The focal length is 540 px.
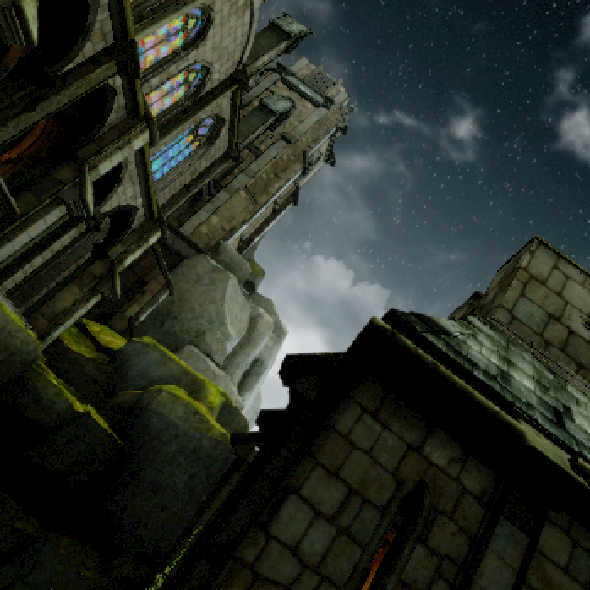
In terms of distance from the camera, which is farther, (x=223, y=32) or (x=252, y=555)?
(x=223, y=32)

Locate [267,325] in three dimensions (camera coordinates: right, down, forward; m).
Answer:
(-1.40, 1.59, 34.35)

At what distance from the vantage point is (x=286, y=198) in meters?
38.7

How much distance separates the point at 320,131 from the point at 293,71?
202 inches

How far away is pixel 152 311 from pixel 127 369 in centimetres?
763

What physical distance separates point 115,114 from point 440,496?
13312mm

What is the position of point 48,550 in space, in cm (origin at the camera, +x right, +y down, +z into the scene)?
(-589, 608, 1591)

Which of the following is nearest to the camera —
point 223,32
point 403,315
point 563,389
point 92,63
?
point 403,315

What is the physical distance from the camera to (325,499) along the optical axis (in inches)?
204

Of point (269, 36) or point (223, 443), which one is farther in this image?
point (269, 36)

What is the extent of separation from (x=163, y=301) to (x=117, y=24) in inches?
683

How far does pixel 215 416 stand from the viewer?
21149 mm

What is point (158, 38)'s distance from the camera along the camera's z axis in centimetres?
2532

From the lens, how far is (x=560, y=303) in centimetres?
785

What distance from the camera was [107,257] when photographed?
66.3 feet

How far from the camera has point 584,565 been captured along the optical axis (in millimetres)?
5102

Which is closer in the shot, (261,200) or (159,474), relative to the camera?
(159,474)

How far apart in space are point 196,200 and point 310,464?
28.2 metres

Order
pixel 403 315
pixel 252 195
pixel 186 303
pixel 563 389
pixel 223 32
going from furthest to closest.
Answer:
1. pixel 252 195
2. pixel 186 303
3. pixel 223 32
4. pixel 563 389
5. pixel 403 315

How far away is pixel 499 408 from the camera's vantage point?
5699 mm

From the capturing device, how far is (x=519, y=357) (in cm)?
689

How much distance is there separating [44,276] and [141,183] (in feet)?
27.7

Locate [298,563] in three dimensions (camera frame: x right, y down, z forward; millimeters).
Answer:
(87, 2168, 4995)
